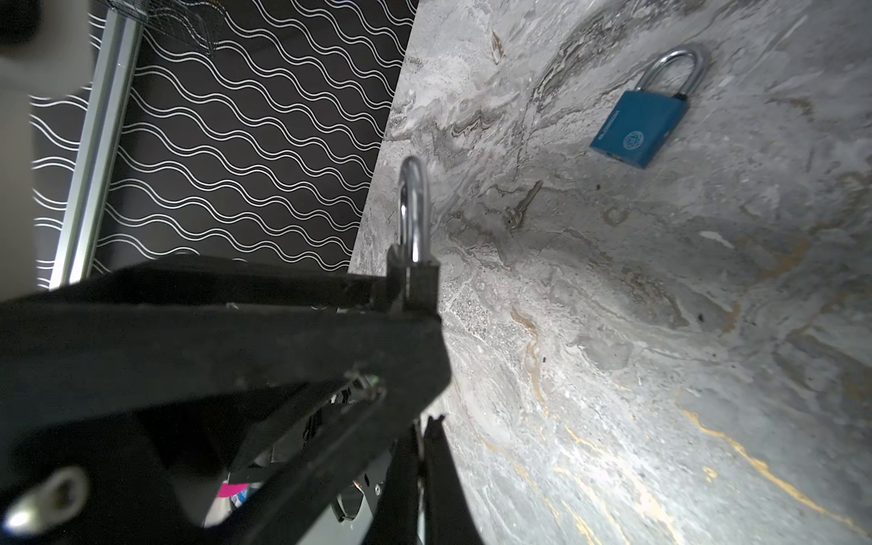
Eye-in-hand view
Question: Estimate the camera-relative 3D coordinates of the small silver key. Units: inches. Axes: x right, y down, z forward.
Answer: (3.1, -1.6, 10.2)

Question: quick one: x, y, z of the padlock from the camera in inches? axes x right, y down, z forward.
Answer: (5.1, -3.2, 6.8)

